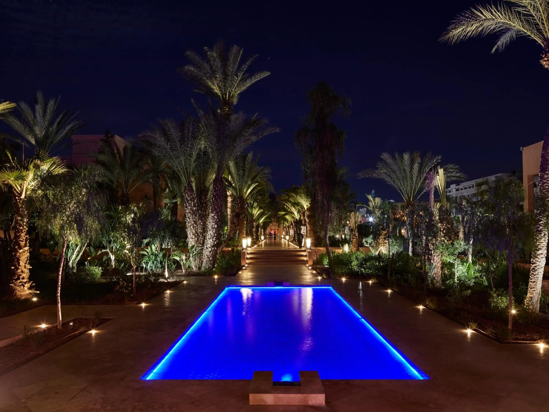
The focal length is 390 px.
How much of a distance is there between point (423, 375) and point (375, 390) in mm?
985

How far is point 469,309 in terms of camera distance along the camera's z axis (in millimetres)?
9234

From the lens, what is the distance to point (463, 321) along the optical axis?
8.11 m

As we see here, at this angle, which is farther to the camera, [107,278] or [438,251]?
[107,278]

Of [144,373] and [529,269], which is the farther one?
[529,269]

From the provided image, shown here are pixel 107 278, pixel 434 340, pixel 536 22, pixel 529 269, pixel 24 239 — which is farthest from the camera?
pixel 107 278

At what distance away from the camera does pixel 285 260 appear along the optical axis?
23.6 m

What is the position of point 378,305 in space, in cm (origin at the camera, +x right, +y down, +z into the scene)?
(269, 258, 1023)

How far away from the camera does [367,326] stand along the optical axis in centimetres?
831

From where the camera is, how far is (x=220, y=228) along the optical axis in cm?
1817

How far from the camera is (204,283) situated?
47.5ft

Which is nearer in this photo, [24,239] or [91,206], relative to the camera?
[91,206]

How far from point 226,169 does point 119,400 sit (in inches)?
687

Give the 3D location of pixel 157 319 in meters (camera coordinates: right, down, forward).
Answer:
(-2.55, 2.47, 8.59)

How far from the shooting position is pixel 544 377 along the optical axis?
514 centimetres

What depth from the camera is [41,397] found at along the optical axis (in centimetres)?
454

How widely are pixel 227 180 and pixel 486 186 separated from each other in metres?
15.3

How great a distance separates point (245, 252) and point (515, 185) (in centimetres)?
1356

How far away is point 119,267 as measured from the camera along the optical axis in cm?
1611

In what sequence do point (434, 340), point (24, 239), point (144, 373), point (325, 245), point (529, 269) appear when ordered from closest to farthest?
point (144, 373) → point (434, 340) → point (24, 239) → point (529, 269) → point (325, 245)

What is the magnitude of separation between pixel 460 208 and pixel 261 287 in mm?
7213

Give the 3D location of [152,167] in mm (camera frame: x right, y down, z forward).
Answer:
(-7540, -2386, 24312)

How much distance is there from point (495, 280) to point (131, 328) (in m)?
10.3
